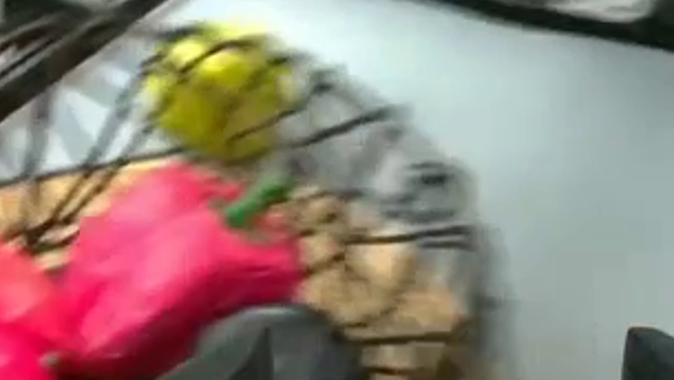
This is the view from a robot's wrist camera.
Can you tell me whether pixel (635, 80) or pixel (299, 294) is closer to the camera? Reply in plain English.
Answer: Of pixel (635, 80) and pixel (299, 294), the one in front from the camera's view is pixel (299, 294).
depth from camera for pixel (542, 65)
Reply in plain English.
Answer: Pixel (542, 65) has a depth from the camera of 0.451 m.
Give me the depth of pixel (237, 345). Reply in plain English.
Answer: In this image, the depth of pixel (237, 345) is roughly 0.097 m.
Could you figure out which of pixel (213, 51) and pixel (653, 87) is farther away? Reply in plain English.
Answer: From the camera's viewpoint, the farther of pixel (213, 51) and pixel (653, 87) is pixel (653, 87).
I need to know: is pixel (113, 113) over 0.3 m from the camera?
Answer: yes
